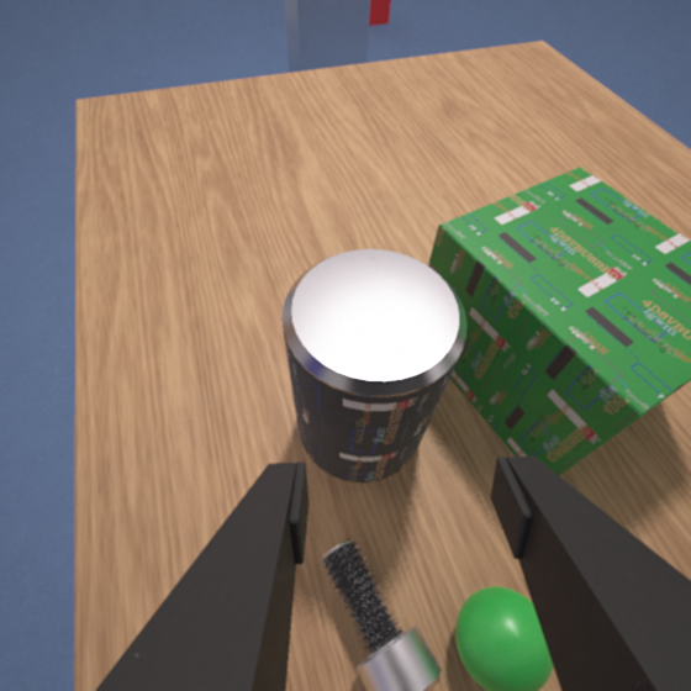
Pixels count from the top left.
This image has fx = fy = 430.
> Distance and direction, both horizontal and vertical, from the gripper's aim to the ball? Answer in a sentence.
The sideways and vertical offset from the gripper's axis to the ball is 5.0 centimetres right and 11.1 centimetres down.
> Which way is the box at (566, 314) from the fingertips, left or right, and how far? Answer in a sentence.
Laterally, the box lies away from the gripper tips by 8.6 centimetres right.
> How far are the gripper fingertips from the bolt? Answer in a sentence.
Right now, the bolt is 12.6 centimetres from the gripper tips.
> Is the can positioned less than 11 centimetres from the arm's fingertips?
yes
> Along the gripper's forward direction, how far do the fingertips have left to the point at (380, 331)? Answer in a sentence.
In the gripper's forward direction, the gap from the tips to the point at (380, 331) measures 7.7 centimetres.
> How far apart sideways are the gripper tips and the point at (357, 413), and in what direction? Answer in a sentence.
Compared with the fingertips, the point at (357, 413) sits off to the side by 0.7 centimetres left.
